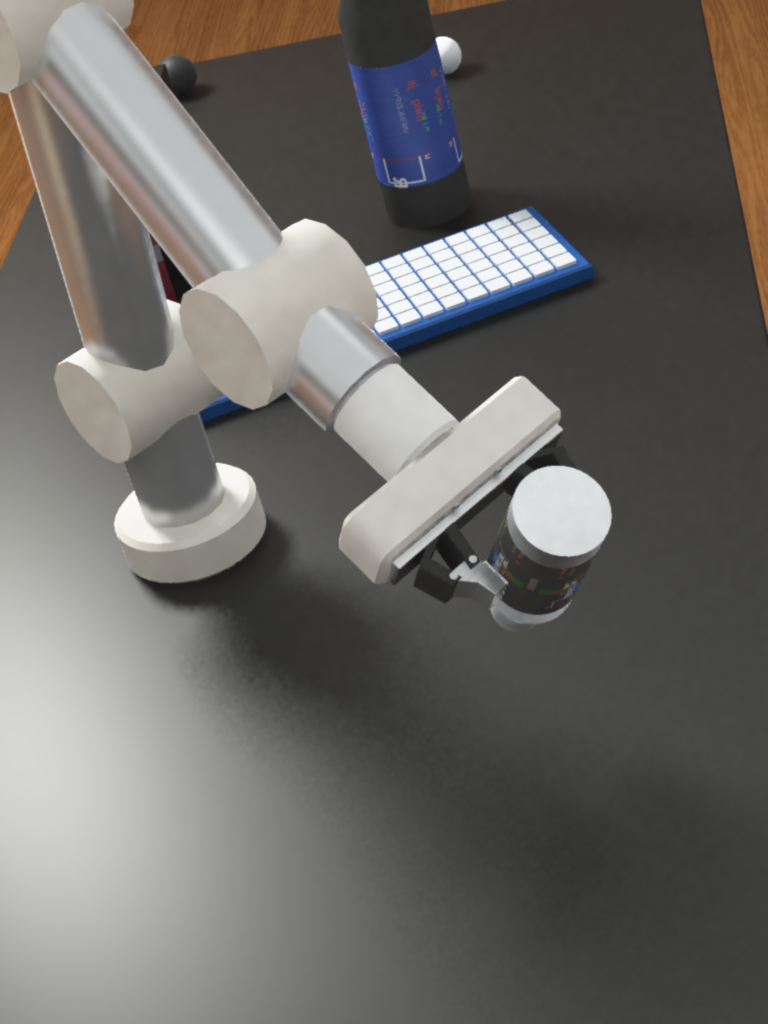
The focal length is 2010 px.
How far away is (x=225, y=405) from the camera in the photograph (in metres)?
1.55

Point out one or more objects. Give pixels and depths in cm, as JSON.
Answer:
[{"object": "ball", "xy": [180, 73], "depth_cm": 208.1}]

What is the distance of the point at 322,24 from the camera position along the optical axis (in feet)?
13.07

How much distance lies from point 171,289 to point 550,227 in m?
0.32

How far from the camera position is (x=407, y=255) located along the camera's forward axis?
1664mm

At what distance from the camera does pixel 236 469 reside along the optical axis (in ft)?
4.66

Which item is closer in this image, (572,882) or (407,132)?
(572,882)

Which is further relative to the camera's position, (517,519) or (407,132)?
(407,132)

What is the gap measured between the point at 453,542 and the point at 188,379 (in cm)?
30.2

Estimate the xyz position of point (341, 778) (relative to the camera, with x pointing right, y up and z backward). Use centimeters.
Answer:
(-2.5, -15.7, -118.3)

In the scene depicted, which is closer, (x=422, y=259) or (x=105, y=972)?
(x=105, y=972)

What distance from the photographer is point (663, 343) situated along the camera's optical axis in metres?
1.49

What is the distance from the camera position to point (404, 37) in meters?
1.64

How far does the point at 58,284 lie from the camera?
5.938 feet

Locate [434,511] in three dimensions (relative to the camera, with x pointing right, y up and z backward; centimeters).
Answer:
(2.7, 0.0, -109.2)

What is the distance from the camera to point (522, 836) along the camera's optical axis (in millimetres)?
1110

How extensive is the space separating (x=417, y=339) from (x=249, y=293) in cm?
47.0

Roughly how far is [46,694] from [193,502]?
0.16 meters
